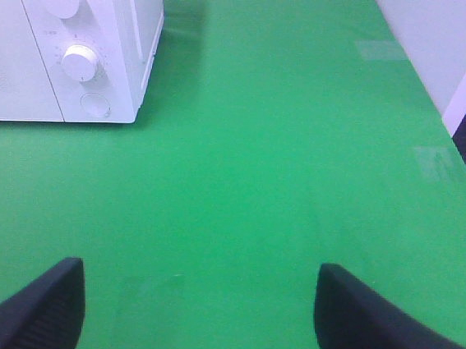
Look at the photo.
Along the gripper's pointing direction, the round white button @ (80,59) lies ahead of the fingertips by 35.6cm.
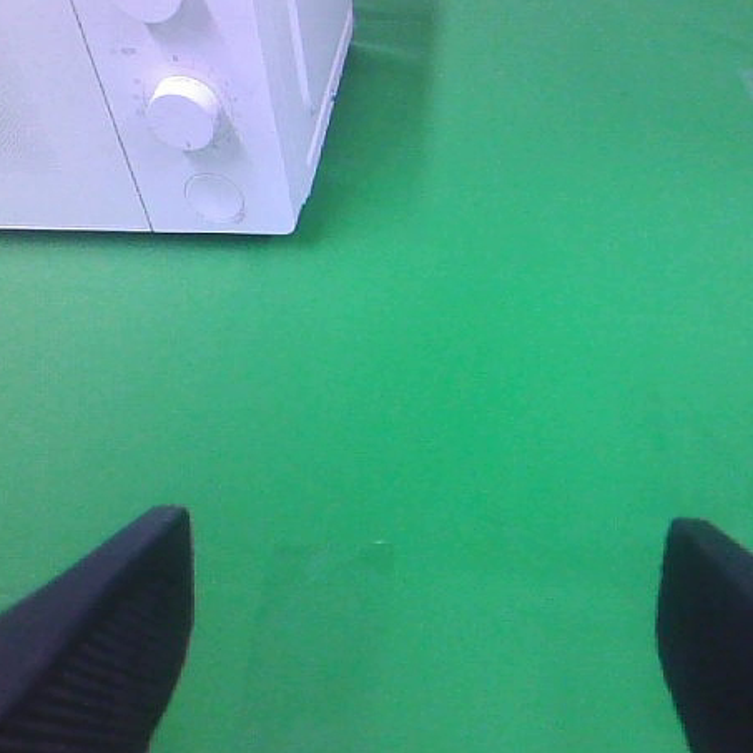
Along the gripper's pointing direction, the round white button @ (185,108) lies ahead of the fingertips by 35.7cm.
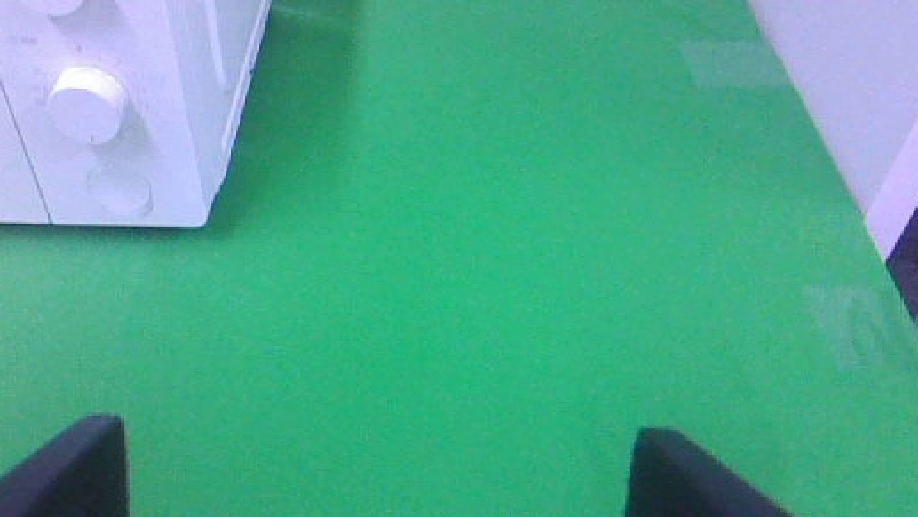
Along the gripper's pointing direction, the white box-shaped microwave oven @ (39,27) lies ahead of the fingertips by 33.4cm.
